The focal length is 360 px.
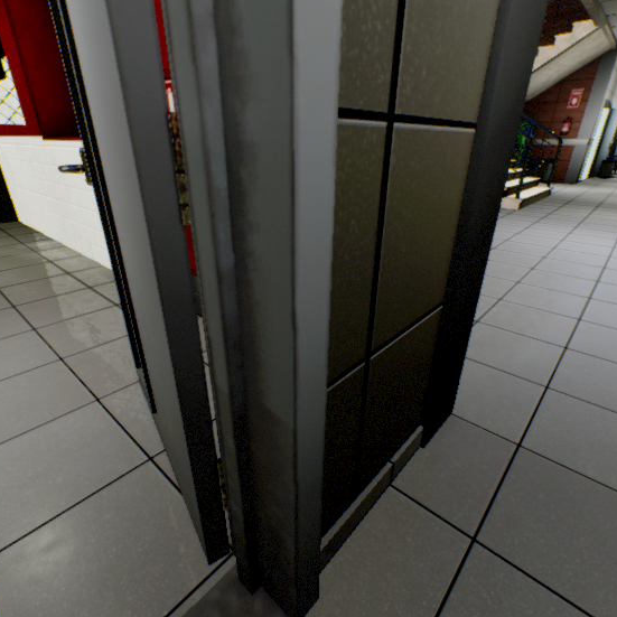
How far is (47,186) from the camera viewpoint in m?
3.77

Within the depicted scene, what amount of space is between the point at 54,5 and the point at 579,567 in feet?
6.95

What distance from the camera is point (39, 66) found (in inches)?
93.3

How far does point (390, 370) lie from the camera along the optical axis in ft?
3.22

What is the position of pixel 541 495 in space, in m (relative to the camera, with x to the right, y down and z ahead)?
(0.78, 0.63, 1.20)

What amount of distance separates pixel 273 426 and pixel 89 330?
2.04 metres

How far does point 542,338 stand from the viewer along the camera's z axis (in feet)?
7.16

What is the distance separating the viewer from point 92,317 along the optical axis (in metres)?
2.38

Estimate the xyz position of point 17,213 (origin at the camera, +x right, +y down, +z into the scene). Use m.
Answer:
(-4.15, -1.35, 5.11)

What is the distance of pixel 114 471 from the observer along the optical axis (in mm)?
1268

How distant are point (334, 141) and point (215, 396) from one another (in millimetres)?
500

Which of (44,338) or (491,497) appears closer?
(491,497)

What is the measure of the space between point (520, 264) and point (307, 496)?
3.58 meters

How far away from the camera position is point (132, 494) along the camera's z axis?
3.90 feet

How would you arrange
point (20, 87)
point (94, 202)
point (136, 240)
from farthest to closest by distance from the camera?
point (94, 202) > point (20, 87) > point (136, 240)

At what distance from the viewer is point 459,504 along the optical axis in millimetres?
1169

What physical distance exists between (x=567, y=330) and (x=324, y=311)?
7.74 feet

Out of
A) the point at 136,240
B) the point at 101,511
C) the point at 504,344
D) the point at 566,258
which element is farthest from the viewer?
the point at 566,258

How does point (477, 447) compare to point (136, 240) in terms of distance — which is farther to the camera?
point (477, 447)

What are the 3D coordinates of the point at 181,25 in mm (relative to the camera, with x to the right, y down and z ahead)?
(-152, -341, 436)

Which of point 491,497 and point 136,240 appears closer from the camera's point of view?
point 136,240

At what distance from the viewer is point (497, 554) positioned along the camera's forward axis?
40.4 inches

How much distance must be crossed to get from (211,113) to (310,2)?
172mm
